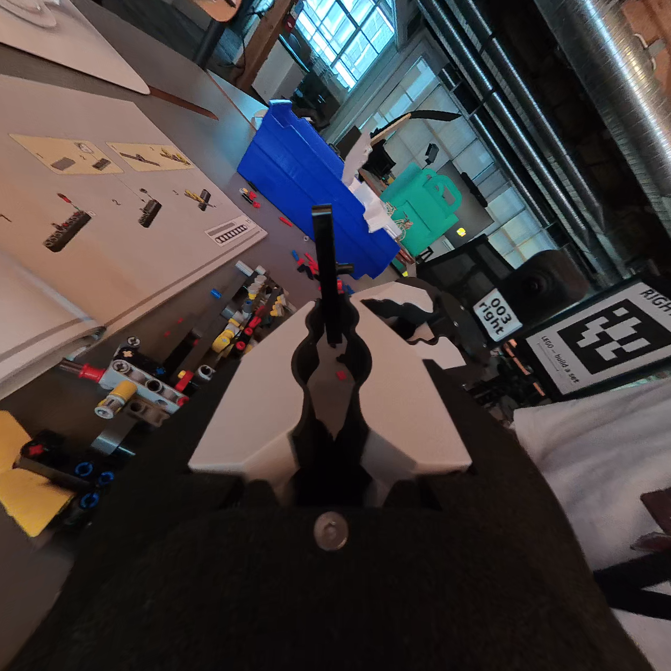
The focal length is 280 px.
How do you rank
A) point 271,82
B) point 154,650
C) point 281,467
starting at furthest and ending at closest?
point 271,82 → point 281,467 → point 154,650

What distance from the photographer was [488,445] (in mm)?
69

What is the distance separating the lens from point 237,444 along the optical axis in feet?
0.226

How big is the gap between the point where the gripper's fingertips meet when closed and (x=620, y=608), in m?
0.327

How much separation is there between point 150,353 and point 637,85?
13.515 feet

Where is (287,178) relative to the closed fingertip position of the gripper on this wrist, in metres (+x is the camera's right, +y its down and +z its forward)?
(-0.073, -0.221, 0.270)

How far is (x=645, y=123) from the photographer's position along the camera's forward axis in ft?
8.255

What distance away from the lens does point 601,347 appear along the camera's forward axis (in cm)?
63.5

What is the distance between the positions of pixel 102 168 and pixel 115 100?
0.450ft

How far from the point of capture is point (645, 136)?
8.439ft

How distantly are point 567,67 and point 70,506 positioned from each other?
6.067 meters

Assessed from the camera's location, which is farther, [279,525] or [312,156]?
[312,156]

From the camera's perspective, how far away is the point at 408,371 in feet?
0.299

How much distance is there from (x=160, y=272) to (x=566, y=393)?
0.796 metres

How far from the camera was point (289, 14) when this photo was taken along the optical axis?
3202 millimetres

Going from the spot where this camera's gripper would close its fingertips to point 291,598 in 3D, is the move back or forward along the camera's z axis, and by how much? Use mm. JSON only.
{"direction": "back", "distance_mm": 110}

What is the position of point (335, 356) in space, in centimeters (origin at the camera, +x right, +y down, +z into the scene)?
(0.0, 2.4, 32.7)

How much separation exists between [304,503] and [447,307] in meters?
0.188

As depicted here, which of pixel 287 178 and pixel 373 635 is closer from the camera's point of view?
pixel 373 635

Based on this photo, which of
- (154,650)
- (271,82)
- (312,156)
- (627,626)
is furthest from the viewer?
(271,82)

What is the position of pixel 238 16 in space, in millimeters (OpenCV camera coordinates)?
(-1505, -4944, 4369)

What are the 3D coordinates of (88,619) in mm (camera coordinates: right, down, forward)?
(-36, 42, 41)

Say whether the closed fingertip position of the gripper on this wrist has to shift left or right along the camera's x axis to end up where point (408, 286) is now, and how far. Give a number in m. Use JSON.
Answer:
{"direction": "right", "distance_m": 0.057}

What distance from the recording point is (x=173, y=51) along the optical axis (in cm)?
51.9

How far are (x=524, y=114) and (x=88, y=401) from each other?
6.368m

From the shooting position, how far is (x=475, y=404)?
81 mm

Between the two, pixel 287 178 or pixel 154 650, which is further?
pixel 287 178
